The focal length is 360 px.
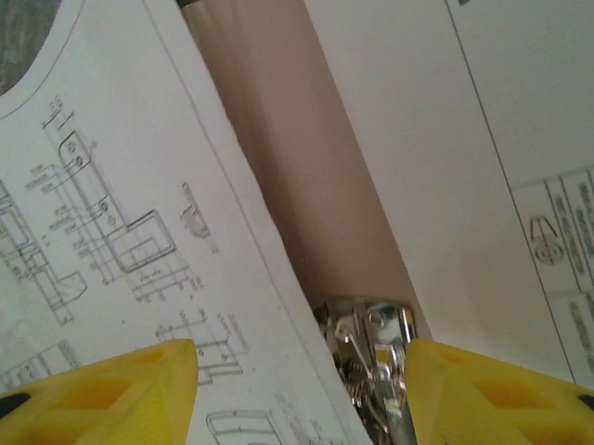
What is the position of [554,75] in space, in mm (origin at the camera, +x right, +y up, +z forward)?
(53, 30, 75)

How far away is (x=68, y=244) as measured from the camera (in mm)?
199

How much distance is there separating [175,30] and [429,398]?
12.8 centimetres

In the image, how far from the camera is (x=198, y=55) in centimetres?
11.6

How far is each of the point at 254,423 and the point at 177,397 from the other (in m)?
0.11

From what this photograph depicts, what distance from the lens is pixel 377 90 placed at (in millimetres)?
94

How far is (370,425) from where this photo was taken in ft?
0.44

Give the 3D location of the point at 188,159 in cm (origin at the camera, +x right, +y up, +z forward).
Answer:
(-4.2, 2.2, 13.5)

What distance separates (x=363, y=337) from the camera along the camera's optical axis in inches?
4.86

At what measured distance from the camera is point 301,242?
0.12 metres

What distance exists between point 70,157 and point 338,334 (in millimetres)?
152

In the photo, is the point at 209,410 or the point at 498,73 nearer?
the point at 498,73

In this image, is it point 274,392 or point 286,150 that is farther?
point 274,392

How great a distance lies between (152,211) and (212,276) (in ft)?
0.13

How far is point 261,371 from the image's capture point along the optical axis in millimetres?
155

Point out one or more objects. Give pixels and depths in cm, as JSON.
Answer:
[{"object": "metal fastener", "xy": [371, 357], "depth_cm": 12.4}]

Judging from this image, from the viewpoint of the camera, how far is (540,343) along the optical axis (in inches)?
3.70

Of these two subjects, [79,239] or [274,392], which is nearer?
[274,392]
